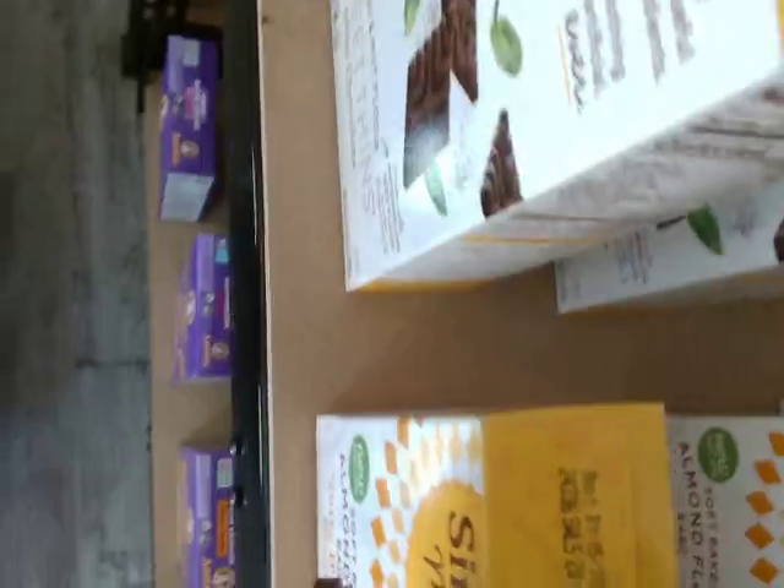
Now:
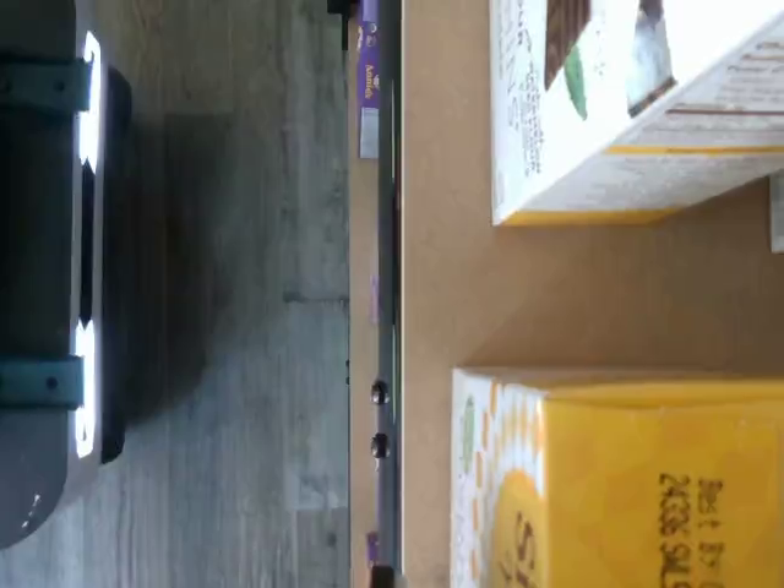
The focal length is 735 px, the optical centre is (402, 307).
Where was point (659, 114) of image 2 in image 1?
[507, 217]
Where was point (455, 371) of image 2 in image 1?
[320, 419]
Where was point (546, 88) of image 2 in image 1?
[406, 189]
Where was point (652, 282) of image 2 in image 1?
[474, 337]
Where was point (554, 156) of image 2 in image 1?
[412, 240]
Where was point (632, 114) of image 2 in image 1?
[486, 215]
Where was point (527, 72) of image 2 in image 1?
[384, 172]
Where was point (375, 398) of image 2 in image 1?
[231, 451]
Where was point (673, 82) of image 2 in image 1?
[519, 197]
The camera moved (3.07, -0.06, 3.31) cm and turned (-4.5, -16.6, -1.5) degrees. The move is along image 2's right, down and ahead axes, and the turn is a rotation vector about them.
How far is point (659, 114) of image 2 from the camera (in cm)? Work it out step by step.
In image 1: (507, 217)
Lens distortion: small
Without the rotation = (507, 217) rotated by (4.5, 16.6, 1.5) degrees = (747, 152)
Shift in x = 747 - 659 = 88 px
Pixels from centre = 747 - 402 = 345 px
Depth = (focal length × move right - pixels from centre × move ahead) / shift = (735 × 3.07 - 345 × 3.31) / 88 = (2256.45 - 1141.95) / 88 = 1114.5 / 88 = 12.7 cm
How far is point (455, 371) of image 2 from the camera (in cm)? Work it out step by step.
In image 1: (320, 419)
Lens distortion: small
Without the rotation = (320, 419) rotated by (4.5, 16.6, 1.5) degrees = (532, 362)
Shift in x = 532 - 455 = 77 px
Pixels from centre = 532 - 402 = 130 px
Depth = (focal length × move right - pixels from centre × move ahead) / shift = (735 × 3.07 - 130 × 3.31) / 77 = (2256.45 - 430.3) / 77 = 1826.15 / 77 = 23.7 cm
